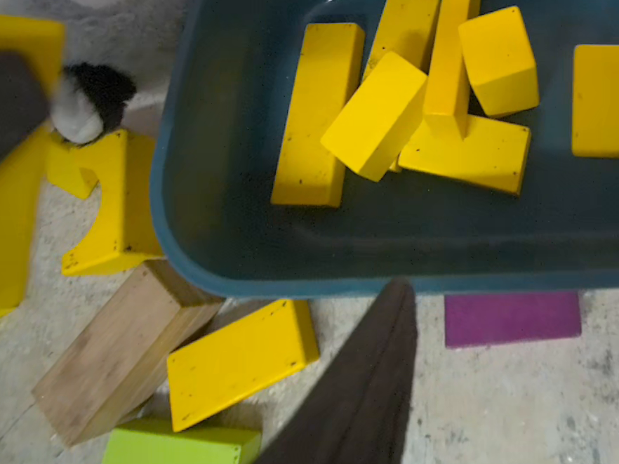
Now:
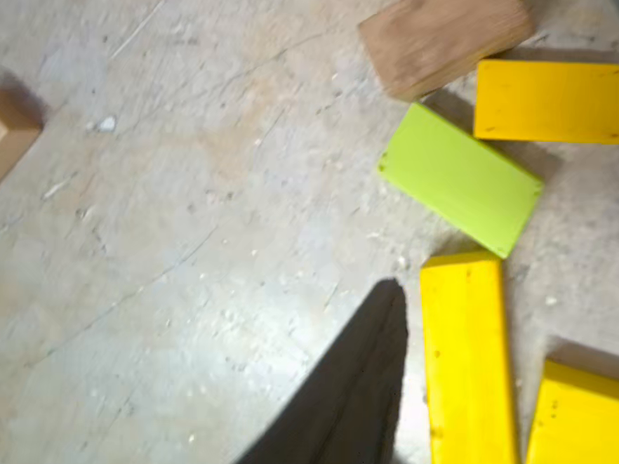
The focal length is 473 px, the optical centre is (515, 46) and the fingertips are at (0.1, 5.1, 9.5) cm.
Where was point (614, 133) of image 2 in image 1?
[293, 361]
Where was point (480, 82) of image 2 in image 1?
[171, 376]
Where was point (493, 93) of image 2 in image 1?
[183, 380]
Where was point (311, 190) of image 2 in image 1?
out of view
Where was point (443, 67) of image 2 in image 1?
[117, 389]
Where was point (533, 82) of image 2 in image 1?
[214, 352]
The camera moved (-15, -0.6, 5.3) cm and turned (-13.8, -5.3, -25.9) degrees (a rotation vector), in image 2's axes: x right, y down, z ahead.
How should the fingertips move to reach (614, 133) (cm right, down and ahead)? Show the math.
Same point in image 1: (293, 361)
Lens distortion: small
With the camera's turn undone = (293, 361) rotated by (13.8, 5.3, 25.9) degrees = (285, 113)
Shift in x = 285 − 614 = -329 px
Pixels from centre = 285 − 515 = -230 px
Depth = (focal length × move right − pixels from centre × move ahead) ÷ shift = (473 × (-15) − (-230) × 5.3) ÷ (-329) = (-7095 − (-1219)) ÷ (-329) = -5876 ÷ (-329) = 17.9 cm
Right of the camera ≈ 3.7 cm
Down from the camera ≈ 3.1 cm
From the fingertips = (right, down, depth) − fingertips = (3.7, 3.1, 17.9) − (0.1, 5.1, 9.5) = (3.6, -2.0, 8.4) cm
Would closing now pinch that exact spot? no
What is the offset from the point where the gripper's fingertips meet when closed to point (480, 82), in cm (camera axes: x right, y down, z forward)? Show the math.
Same point in image 1: (171, 376)
Lens distortion: small
With the camera's turn undone = (171, 376) rotated by (13.8, 5.3, 25.9) degrees = (189, 77)
Shift in x = 189 − 480 = -291 px
Pixels from centre = 189 − 515 = -326 px
Depth = (focal length × move right − pixels from centre × move ahead) ÷ shift = (473 × (-15) − (-326) × 5.3) ÷ (-291) = (-7095 − (-1727.8)) ÷ (-291) = -5367.2 ÷ (-291) = 18.4 cm
Right of the camera = (x − centre x) × depth ÷ focal length = (480 − 515) × 18.4 ÷ 473 = -1.4 cm
Down from the camera = (y − centre y) × depth ÷ focal length = (82 − 46) × 18.4 ÷ 473 = 1.4 cm
From the fingertips = (right, down, depth) − fingertips = (-1.4, 1.4, 18.4) − (0.1, 5.1, 9.5) = (-1.5, -3.7, 8.9) cm
Would closing now pinch that exact spot? no
